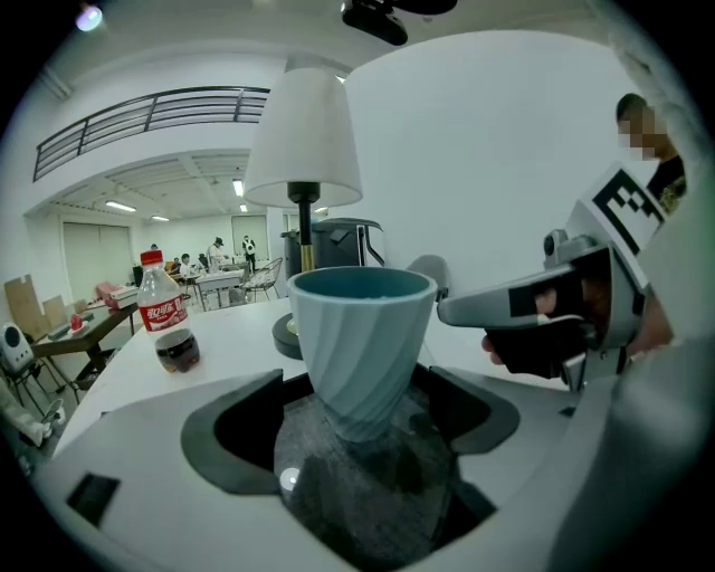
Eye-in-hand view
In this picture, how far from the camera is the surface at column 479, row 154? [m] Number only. 0.83
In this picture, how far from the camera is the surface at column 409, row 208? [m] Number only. 1.40
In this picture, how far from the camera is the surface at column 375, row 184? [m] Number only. 1.68
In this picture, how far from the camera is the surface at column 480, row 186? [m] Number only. 0.89
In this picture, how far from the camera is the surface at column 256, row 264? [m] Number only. 5.96
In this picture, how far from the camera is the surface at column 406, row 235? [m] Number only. 1.48
